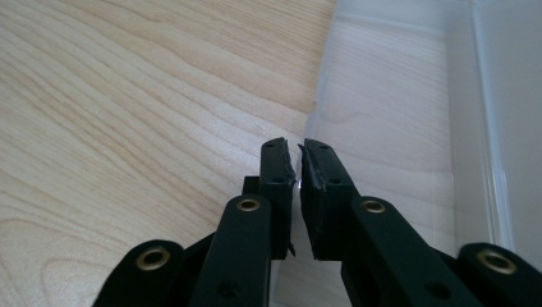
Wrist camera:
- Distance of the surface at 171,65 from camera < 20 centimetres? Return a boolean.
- True
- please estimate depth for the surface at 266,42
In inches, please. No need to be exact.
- 6 inches.
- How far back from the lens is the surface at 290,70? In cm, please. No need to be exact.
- 15 centimetres.
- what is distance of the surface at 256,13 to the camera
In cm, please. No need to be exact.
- 17 centimetres.
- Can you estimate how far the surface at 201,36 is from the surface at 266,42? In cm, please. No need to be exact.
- 4 centimetres.
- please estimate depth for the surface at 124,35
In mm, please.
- 164 millimetres.
